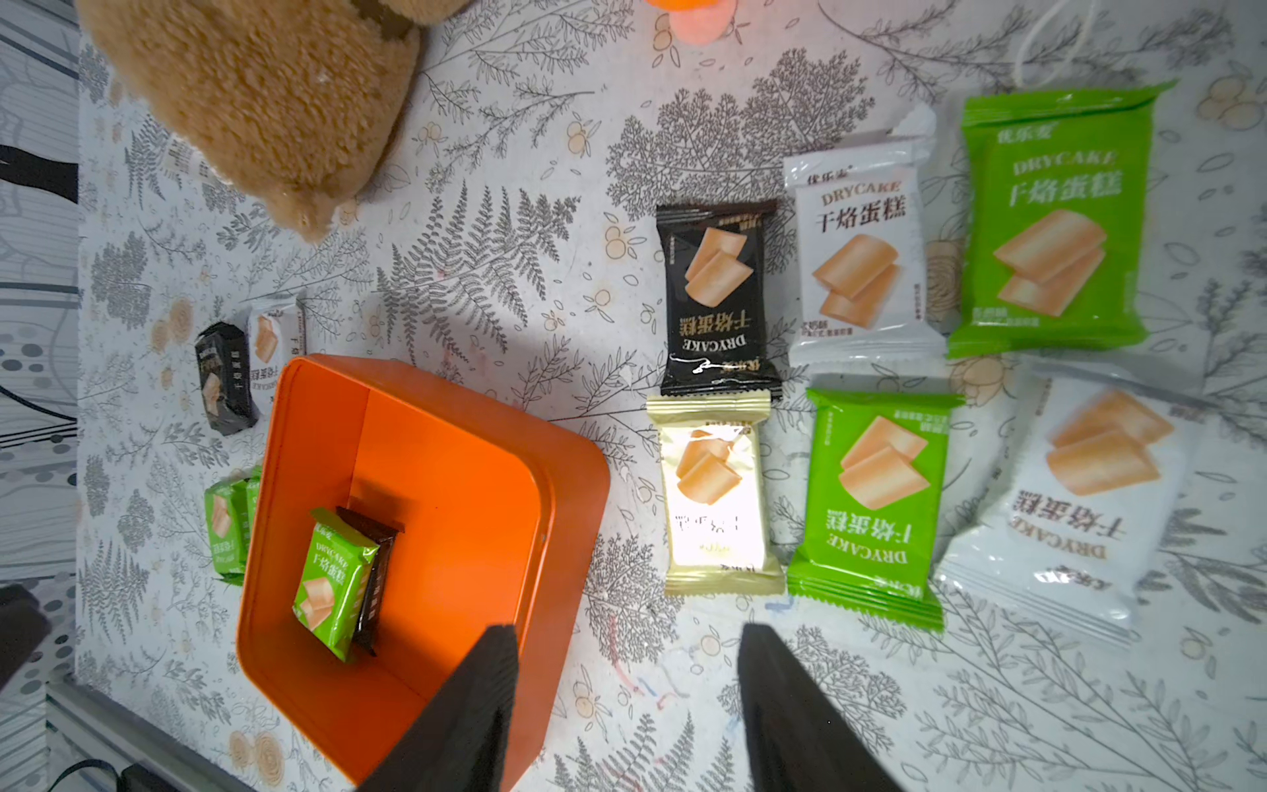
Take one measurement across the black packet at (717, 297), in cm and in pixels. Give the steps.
Real size ~ 7.9 cm
Edges: (716, 204), (720, 392)
Size in pixels = sqrt((720 - 716)**2 + (392 - 204)**2) = 188 px
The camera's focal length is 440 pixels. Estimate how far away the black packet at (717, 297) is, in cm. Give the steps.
Distance = focal length * real size / size in pixels = 440 * 7.9 / 188 = 18.5 cm
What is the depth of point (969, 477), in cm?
16.9
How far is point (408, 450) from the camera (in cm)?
28.4
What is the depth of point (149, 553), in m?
0.425
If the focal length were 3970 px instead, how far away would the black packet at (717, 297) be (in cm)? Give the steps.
Distance = focal length * real size / size in pixels = 3970 * 7.9 / 188 = 166.8 cm
